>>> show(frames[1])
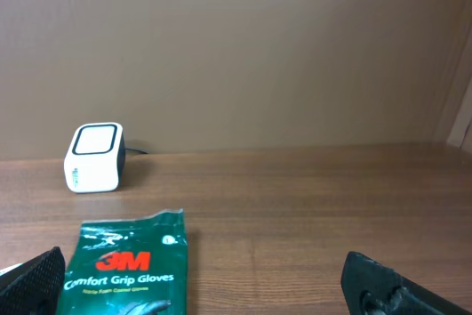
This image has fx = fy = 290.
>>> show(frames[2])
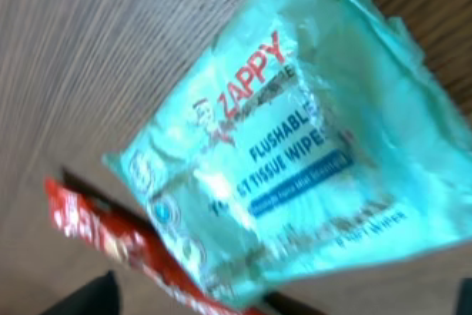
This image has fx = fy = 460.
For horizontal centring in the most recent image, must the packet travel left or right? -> left
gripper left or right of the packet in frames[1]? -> right
